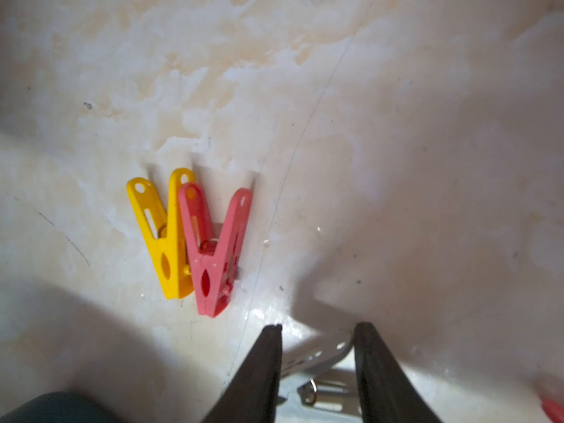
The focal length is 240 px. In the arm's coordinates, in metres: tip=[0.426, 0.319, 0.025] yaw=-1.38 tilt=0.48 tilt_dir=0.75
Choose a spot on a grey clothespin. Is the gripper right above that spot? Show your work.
Grey clothespin: pixel (321, 352)
Where the gripper would land: (331, 332)
Offset right in the image ≈ -0.004 m
Offset up in the image ≈ -0.009 m
Image right, in the arm's axes = (cos(yaw), sin(yaw)) = (cos(-1.38), sin(-1.38)) = (0.190, -0.982)
Image up, in the arm's axes = (-sin(yaw), cos(yaw)) = (0.982, 0.190)
Move = offset right * image right + offset up * image up = -0.004 * (0.190, -0.982) + (-0.009) * (0.982, 0.190) = (-0.010, 0.002) m
Target = tip + move = (0.426, 0.319) + (-0.010, 0.002) = (0.416, 0.321) m
Distance to move = sqrt((-0.010)^2 + 0.002^2) = 0.010 m
Lined up (within 0.02 m)? 0.010 < 0.02, so yes
